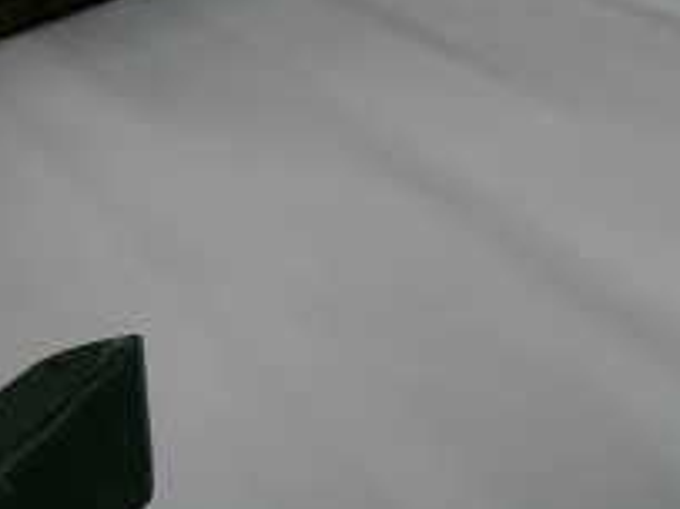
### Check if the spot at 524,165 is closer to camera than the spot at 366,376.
no

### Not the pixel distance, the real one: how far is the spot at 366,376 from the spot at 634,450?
3.1 inches

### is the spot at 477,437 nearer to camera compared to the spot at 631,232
yes

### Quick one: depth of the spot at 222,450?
8.0 inches

